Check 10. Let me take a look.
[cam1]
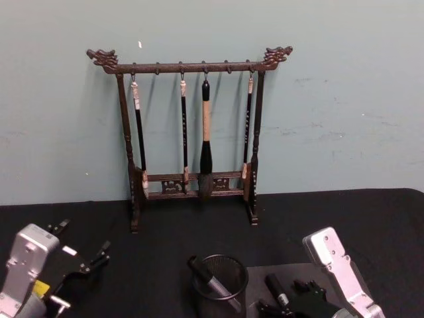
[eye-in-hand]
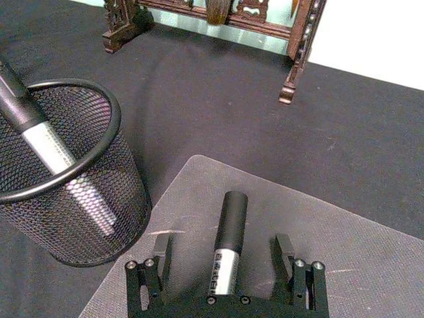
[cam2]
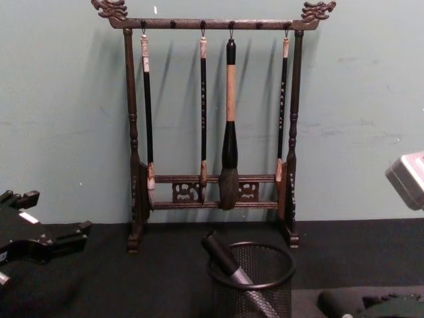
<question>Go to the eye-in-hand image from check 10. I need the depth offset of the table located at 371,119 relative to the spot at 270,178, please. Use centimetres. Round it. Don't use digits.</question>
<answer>Five centimetres.</answer>
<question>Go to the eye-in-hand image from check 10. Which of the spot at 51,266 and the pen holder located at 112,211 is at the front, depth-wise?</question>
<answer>The pen holder located at 112,211.</answer>
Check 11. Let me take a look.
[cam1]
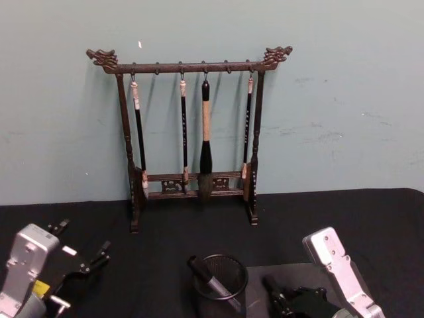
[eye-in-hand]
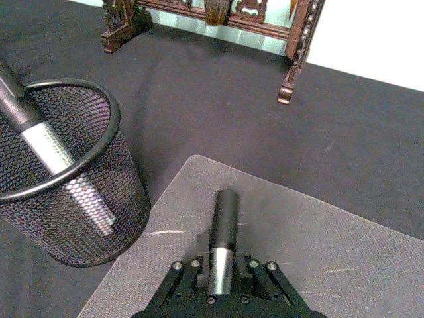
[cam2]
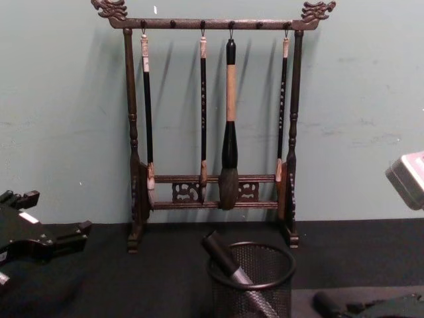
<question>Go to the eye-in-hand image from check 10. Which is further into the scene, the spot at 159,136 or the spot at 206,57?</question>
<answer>The spot at 206,57.</answer>
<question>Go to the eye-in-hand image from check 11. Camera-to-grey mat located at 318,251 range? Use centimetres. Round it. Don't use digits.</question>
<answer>Nineteen centimetres.</answer>
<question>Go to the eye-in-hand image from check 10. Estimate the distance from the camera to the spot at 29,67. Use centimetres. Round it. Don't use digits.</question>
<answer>Thirty-four centimetres.</answer>
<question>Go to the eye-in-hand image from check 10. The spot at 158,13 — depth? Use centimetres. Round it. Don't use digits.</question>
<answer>Forty-one centimetres.</answer>
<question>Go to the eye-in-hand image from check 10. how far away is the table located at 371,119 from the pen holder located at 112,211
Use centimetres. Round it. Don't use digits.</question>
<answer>Twenty-eight centimetres.</answer>
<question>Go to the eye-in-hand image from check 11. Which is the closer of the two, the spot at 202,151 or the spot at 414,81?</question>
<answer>The spot at 202,151.</answer>
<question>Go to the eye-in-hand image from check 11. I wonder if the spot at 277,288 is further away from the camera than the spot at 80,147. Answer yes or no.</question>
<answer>No.</answer>
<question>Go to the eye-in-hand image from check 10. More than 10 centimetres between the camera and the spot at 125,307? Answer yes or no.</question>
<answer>Yes.</answer>
